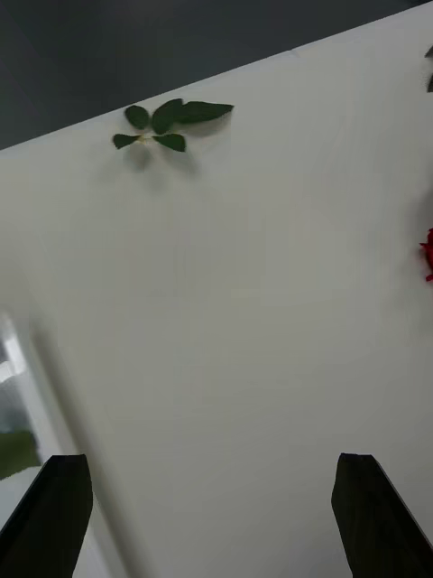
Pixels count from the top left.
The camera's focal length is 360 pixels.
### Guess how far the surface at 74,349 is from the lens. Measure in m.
0.32 m.

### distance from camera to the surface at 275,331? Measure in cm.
34 cm.

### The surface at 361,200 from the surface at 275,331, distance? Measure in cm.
18 cm.

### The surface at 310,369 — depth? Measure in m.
0.33 m.

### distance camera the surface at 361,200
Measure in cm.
40 cm.

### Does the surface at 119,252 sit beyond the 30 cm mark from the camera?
Yes.

